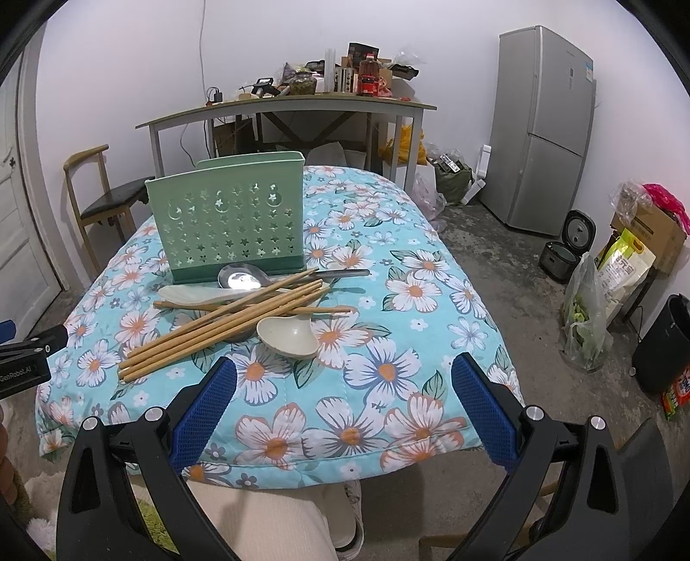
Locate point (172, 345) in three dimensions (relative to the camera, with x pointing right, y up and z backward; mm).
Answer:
(-165, -58, -216)

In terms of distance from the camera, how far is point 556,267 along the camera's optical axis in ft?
3.93

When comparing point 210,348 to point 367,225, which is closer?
point 210,348

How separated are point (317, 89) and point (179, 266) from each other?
118.9 cm

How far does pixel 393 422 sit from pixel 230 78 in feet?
8.44

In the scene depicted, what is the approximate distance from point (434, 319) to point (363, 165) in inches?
53.78

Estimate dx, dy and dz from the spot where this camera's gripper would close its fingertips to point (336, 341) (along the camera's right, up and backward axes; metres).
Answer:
(-0.007, -0.017, -0.123)

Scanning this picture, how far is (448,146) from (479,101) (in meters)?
0.54

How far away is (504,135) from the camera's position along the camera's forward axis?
1.56 meters

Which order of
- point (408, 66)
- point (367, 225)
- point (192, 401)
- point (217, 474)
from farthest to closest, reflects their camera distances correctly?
point (408, 66) > point (367, 225) > point (217, 474) > point (192, 401)

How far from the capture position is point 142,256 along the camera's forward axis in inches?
13.76

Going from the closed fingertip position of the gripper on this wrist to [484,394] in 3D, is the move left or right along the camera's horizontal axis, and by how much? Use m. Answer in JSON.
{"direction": "right", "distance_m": 0.049}

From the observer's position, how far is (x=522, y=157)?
1381mm

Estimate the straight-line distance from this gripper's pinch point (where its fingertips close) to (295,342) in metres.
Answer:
0.11

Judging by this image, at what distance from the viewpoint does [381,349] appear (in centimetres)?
24.3

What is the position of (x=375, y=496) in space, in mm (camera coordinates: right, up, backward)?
(85, -539, -515)

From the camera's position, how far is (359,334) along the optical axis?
258 mm

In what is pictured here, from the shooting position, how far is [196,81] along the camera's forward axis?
1567mm

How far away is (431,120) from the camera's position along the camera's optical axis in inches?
71.26

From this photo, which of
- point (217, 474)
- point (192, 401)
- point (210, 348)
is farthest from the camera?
point (210, 348)

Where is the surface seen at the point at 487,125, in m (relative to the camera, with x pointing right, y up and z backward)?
(1.280, 1.402, -1.758)

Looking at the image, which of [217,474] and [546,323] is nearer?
[217,474]

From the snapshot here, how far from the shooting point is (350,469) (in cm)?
17.9

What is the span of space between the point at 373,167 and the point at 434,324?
1.60 metres

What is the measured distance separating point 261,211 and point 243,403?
0.664ft

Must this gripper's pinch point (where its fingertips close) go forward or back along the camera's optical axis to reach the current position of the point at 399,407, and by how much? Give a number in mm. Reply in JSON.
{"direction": "forward", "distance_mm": 77}
